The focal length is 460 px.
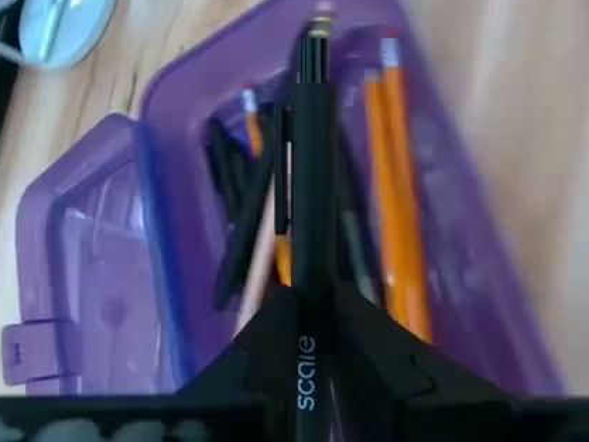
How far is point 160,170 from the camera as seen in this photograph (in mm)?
239

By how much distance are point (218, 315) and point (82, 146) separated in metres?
0.139

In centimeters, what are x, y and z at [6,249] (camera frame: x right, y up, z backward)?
(-21.9, -2.2, -33.7)

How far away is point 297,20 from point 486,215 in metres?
0.124

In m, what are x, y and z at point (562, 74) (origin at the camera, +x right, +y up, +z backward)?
(0.105, 0.057, -0.182)

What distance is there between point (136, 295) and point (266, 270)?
10.3cm

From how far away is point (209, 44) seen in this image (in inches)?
8.72

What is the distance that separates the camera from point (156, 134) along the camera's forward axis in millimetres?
245

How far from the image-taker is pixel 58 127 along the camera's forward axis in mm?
333

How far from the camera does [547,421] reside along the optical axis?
0.036m

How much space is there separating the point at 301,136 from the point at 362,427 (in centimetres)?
5.7

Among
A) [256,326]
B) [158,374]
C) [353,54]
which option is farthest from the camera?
[158,374]

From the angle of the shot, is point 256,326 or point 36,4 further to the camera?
point 36,4

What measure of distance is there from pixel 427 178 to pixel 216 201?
0.107 meters

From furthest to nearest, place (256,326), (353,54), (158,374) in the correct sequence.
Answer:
(158,374)
(353,54)
(256,326)

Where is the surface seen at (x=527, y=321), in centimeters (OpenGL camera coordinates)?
(8.7, -3.7, -17.2)

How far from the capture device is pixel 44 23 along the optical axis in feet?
1.126

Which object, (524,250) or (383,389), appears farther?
(524,250)

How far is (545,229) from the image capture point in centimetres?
17.5

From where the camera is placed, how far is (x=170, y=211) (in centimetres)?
23.4

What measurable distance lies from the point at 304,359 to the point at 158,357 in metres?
0.206

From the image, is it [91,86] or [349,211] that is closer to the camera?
[349,211]

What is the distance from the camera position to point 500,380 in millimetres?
172
